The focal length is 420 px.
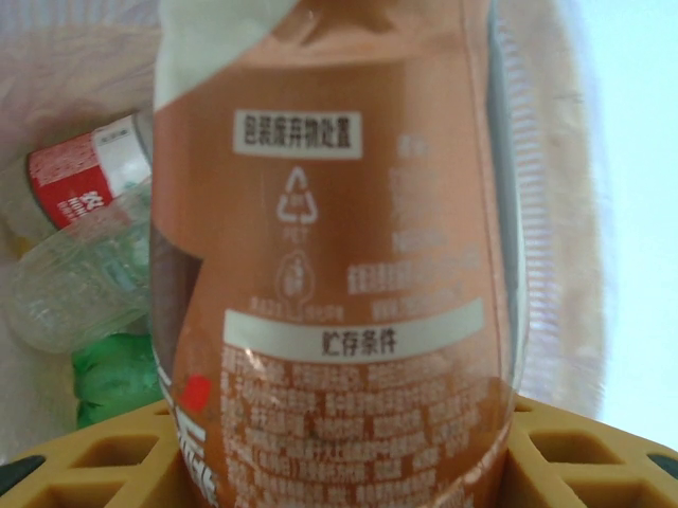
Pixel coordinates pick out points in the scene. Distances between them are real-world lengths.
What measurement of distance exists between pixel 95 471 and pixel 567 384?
197 mm

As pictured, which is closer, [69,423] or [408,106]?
[408,106]

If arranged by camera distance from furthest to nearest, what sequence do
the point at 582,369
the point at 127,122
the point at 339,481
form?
1. the point at 127,122
2. the point at 582,369
3. the point at 339,481

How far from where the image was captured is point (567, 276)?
201 mm

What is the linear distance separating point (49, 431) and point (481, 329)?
0.247m

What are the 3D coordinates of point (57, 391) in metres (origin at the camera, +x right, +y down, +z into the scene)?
(-0.153, 0.076, 0.229)

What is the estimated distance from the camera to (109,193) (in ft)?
0.762

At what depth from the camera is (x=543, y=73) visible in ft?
0.608

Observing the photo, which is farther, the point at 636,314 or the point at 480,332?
the point at 636,314

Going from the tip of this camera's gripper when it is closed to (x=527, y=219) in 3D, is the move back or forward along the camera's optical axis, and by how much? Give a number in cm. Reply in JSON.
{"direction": "forward", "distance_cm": 11.6}

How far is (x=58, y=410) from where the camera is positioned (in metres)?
0.229

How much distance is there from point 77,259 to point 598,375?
0.263 metres

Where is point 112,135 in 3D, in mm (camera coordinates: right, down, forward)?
(-127, -68, 238)

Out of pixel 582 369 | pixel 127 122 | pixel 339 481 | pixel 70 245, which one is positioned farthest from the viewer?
pixel 127 122

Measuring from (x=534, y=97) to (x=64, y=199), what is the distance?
24.9cm

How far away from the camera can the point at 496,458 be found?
63 millimetres

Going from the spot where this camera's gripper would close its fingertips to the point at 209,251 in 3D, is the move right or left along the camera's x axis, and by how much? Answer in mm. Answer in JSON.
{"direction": "left", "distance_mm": 19}

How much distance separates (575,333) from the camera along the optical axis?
196mm

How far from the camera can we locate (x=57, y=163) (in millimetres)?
232

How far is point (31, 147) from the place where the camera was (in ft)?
0.770

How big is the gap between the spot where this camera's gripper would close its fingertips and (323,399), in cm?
4.5

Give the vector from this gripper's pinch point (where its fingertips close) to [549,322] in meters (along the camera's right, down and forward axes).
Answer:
(0.104, -0.001, 0.112)

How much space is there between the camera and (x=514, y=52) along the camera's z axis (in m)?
0.187

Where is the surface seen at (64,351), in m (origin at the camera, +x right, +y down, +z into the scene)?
(-0.150, 0.054, 0.229)

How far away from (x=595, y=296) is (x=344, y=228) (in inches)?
7.41

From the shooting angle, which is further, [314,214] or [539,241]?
[539,241]
